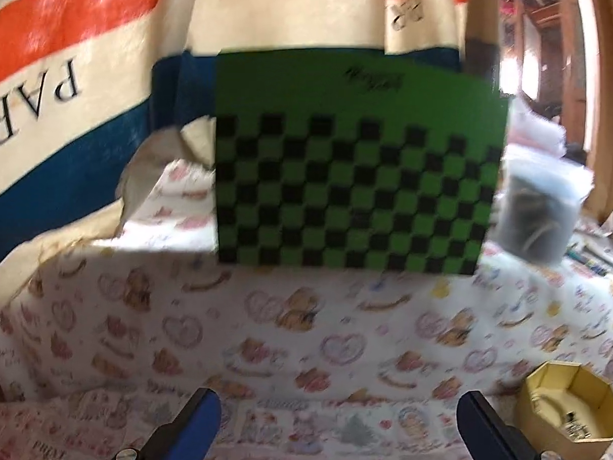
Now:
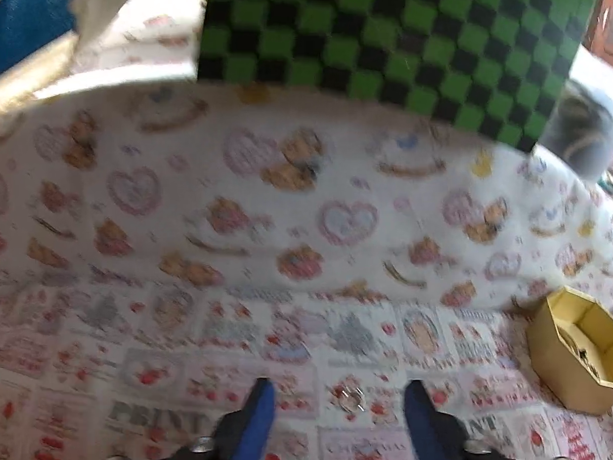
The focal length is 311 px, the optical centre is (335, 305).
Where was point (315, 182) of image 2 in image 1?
[315, 323]
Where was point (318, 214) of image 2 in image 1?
[320, 344]
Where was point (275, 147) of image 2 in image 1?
[282, 302]
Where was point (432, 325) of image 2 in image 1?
[423, 417]
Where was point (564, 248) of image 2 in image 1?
[537, 330]
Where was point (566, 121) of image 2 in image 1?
[521, 217]
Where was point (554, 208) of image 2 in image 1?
[516, 301]
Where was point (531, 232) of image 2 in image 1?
[500, 326]
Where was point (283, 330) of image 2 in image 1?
[301, 430]
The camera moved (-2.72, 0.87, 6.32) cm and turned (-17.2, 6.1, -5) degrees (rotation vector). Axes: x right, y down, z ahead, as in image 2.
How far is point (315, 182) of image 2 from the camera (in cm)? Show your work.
In image 1: (315, 323)
Lens distortion: too large to triangulate
Depth by eye ≈ 15.8 cm
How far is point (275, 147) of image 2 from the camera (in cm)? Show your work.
In image 1: (282, 302)
Lens distortion: too large to triangulate
Depth by eye ≈ 14.0 cm
